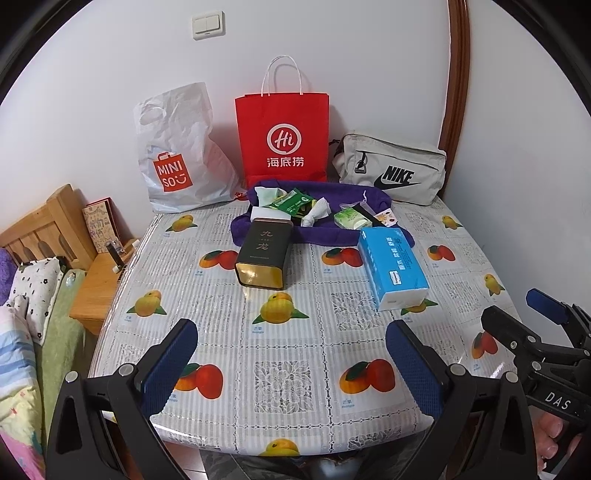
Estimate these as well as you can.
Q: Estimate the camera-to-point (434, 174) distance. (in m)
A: 0.544 m
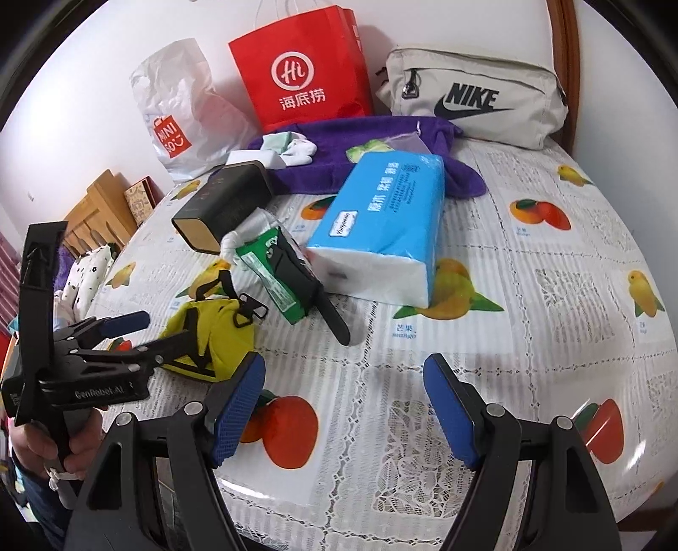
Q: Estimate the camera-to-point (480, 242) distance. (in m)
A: 0.224 m
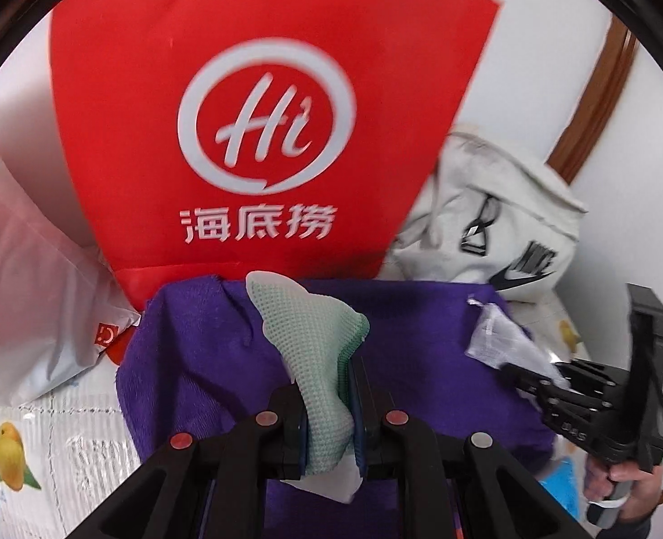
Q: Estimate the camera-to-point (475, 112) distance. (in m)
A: 0.299 m
